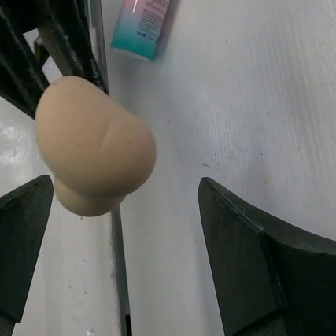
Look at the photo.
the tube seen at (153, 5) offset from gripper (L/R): right 2.0cm
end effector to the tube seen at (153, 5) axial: 20.7cm
